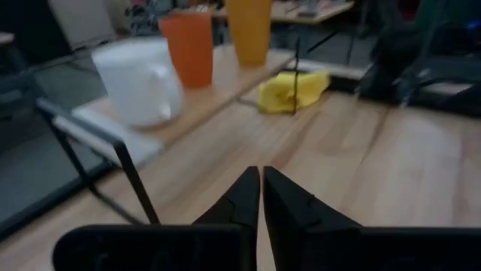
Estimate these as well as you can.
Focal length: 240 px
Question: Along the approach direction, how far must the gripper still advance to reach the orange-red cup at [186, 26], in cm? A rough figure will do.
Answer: 28 centimeters ahead.

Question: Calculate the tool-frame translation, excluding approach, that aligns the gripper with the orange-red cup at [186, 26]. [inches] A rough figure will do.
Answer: Shift 4 inches left and 3 inches up.

